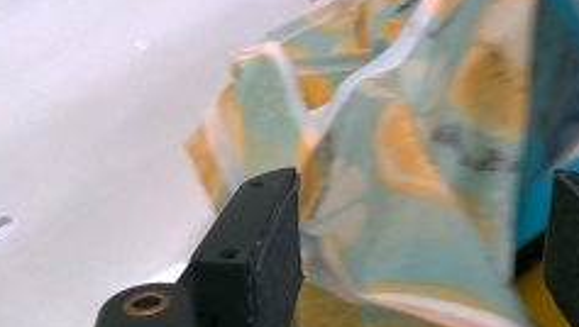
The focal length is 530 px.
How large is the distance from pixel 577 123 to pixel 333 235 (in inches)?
2.33

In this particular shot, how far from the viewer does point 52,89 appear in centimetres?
24.1

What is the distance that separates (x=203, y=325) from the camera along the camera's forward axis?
0.074m

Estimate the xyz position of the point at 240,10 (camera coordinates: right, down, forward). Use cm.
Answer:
(-2.5, -8.2, 29.9)

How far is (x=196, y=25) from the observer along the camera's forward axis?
28.4cm

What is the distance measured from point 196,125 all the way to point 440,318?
0.176 m

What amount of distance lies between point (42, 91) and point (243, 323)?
0.649ft

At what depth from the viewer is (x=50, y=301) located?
18.9 cm

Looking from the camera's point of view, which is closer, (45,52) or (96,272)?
(96,272)

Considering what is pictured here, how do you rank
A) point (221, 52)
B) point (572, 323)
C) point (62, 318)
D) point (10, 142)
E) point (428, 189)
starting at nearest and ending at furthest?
point (572, 323) → point (428, 189) → point (62, 318) → point (10, 142) → point (221, 52)

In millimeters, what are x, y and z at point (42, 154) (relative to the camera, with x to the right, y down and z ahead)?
(-94, -3, 222)

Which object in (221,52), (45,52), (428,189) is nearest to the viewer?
(428,189)

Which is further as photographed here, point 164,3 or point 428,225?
point 164,3

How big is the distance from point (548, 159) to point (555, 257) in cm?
3.2

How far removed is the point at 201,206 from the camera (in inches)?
8.80

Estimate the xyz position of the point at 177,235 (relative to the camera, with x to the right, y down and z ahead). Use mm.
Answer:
(-43, 28, 214)

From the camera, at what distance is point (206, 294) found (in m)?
0.074

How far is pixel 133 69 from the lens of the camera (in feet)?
0.845

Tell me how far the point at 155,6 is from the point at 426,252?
230mm

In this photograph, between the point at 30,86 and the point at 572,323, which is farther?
the point at 30,86

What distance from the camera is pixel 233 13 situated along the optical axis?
0.297 meters

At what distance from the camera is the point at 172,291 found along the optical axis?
0.072 m
